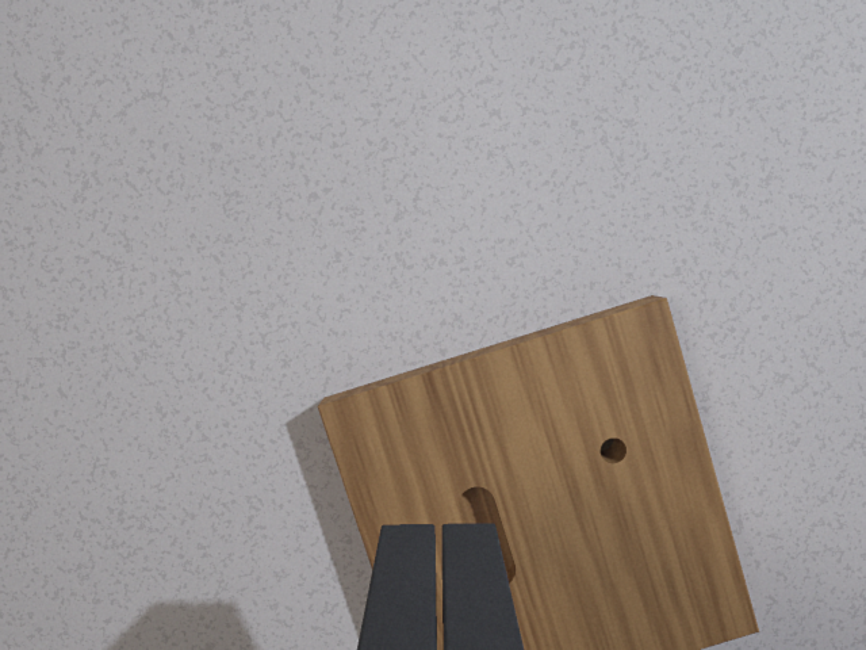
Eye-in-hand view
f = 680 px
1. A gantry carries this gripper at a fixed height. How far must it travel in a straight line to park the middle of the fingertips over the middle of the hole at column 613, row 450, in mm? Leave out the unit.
41
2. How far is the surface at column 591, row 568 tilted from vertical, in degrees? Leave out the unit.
90
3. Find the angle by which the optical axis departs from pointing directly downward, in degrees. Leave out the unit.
6
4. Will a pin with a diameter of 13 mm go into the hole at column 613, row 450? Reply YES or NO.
NO.
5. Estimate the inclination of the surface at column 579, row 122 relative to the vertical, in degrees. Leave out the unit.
90
